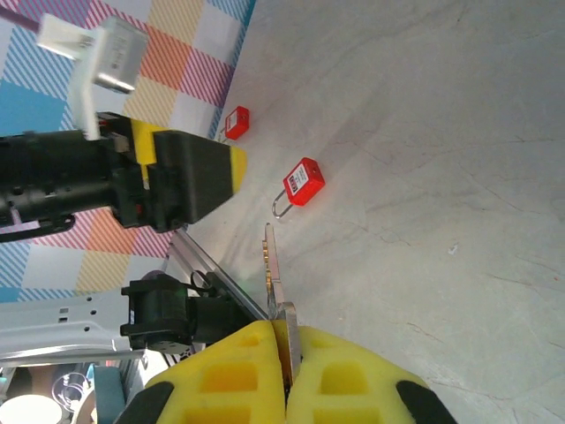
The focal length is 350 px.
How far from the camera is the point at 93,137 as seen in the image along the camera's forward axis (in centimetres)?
22.1

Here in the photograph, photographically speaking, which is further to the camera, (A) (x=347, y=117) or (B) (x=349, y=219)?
(A) (x=347, y=117)

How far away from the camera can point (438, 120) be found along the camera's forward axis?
11.90 inches

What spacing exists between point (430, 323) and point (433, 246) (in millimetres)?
61

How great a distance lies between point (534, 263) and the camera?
0.744 ft

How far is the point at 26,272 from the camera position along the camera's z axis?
627mm

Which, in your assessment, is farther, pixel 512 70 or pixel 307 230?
pixel 307 230

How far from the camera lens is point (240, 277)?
507 mm

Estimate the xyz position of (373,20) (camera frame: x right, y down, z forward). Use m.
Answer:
(0.108, -0.217, 0.388)

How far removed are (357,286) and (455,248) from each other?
3.98 inches

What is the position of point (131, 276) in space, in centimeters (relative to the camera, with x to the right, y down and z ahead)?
(-31.2, 13.6, 73.7)

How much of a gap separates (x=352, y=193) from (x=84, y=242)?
0.549 metres

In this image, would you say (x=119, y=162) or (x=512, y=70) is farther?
(x=512, y=70)

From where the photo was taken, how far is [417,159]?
31.2 centimetres

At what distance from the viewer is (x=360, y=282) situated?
1.102 feet

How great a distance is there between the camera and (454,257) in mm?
269

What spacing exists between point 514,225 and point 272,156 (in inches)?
12.80
